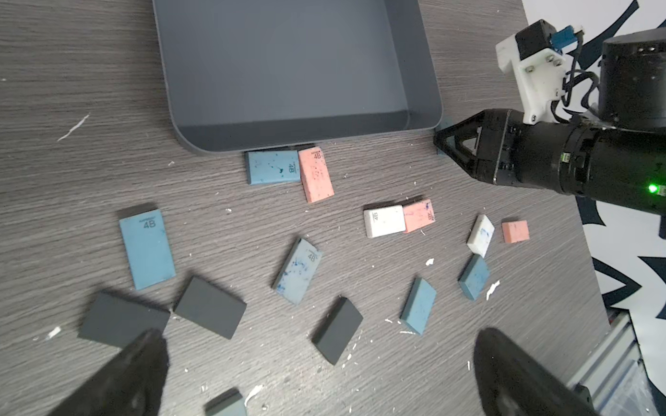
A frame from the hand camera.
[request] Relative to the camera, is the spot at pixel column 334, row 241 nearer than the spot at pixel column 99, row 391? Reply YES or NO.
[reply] NO
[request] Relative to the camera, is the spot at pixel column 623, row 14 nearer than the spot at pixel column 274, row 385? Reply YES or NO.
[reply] NO
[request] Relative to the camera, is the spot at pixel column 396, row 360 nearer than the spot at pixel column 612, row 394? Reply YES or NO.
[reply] YES
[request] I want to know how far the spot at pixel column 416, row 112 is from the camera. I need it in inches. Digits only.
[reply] 14.4
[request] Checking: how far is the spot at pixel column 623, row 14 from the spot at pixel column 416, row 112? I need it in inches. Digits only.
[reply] 18.0
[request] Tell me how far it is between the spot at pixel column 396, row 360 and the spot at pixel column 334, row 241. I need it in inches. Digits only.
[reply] 5.0
